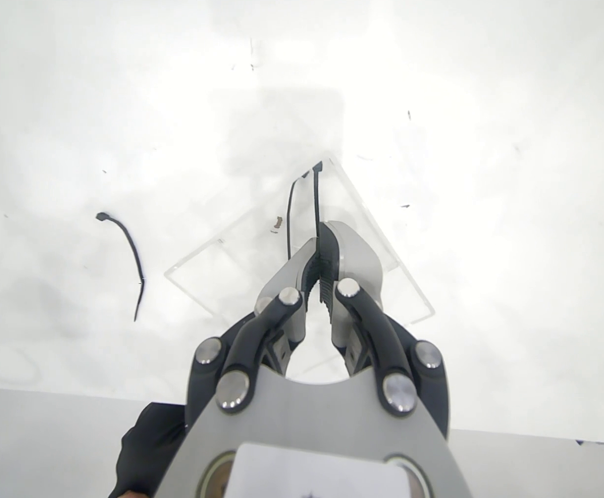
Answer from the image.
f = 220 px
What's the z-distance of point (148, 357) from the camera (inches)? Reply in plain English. From the viewpoint of this photo, point (148, 357) is 8 inches away.
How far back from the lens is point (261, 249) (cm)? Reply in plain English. Along the camera's viewing axis, point (261, 249) is 14 centimeters out.
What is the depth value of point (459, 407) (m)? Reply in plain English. Seen from the camera, point (459, 407) lies at a depth of 0.21 meters.
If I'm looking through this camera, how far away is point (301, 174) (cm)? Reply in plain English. Relative to the camera, point (301, 174) sits at a depth of 12 centimeters.
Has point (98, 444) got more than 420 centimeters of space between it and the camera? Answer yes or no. no
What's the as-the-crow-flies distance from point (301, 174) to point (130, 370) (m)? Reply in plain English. The 3D distance between point (301, 174) and point (130, 370) comes to 0.23 meters.
